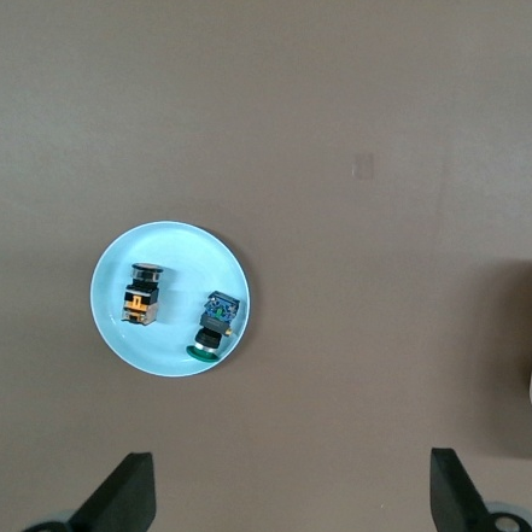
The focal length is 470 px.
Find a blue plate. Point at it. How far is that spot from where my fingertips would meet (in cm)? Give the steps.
Where the fingertips would meet: pixel (295, 459), depth ≈ 16.4 cm
Blue plate: pixel (198, 266), depth ≈ 55.4 cm
Ahead = object depth − fingertip depth = 55.4 − 16.4 = 39.0 cm
Right of the fingertips ≈ -13.9 cm
Down from the fingertips ≈ -8.2 cm
Straight-line distance = √(ahead² + right² + down²) = √(39.0² + (-13.9)² + (-8.2)²) = 42.2 cm
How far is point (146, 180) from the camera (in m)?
0.539
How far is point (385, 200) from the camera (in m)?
0.547
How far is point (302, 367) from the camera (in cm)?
57.8
